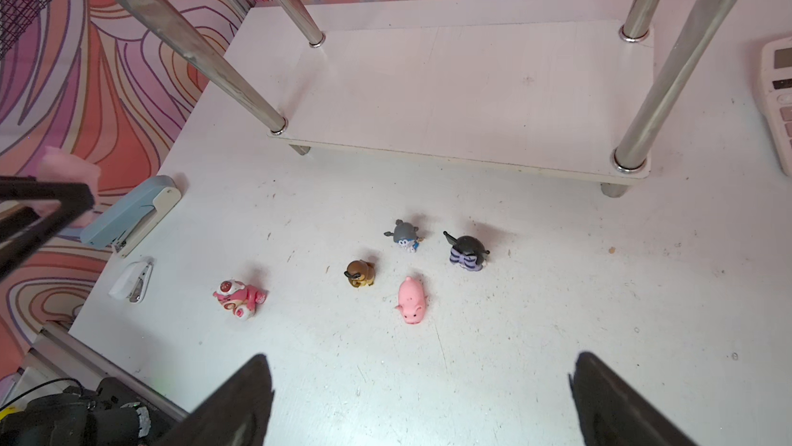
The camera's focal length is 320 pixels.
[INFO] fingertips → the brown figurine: 314 mm
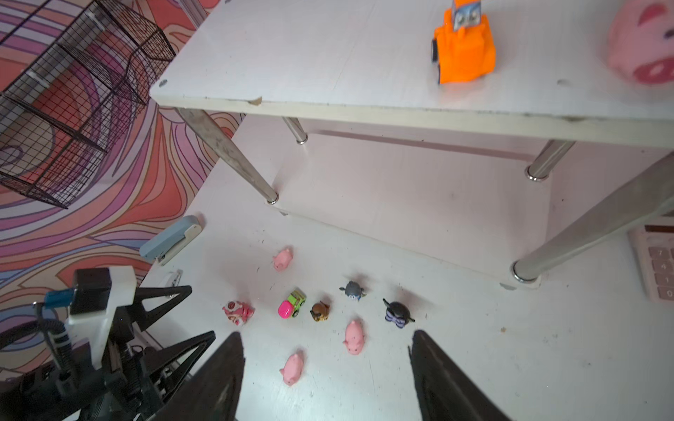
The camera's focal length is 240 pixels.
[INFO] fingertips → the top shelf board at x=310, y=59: 226 mm
